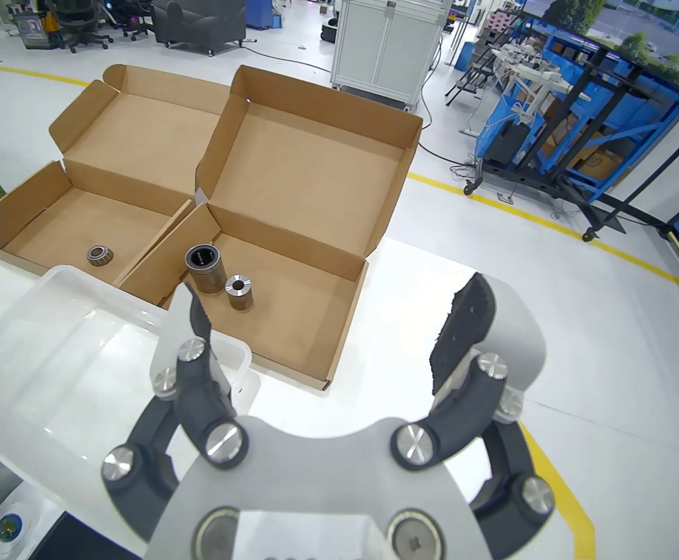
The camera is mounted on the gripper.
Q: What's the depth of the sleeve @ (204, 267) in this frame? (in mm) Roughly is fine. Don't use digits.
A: Three hundred seventy-six millimetres.
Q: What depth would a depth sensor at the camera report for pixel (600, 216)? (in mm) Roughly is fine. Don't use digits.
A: One thousand eight hundred eight millimetres.
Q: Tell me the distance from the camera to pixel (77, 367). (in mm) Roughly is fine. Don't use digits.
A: Three hundred thirty-three millimetres.
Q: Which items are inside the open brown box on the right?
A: Two cylindrical metal parts.
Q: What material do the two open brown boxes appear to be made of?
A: The two open brown boxes appear to be made of cardboard.
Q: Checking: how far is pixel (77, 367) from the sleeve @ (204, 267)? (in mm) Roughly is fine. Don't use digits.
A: Two hundred twenty-four millimetres.
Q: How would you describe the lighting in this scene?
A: The scene is brightly and fairly evenly lit.
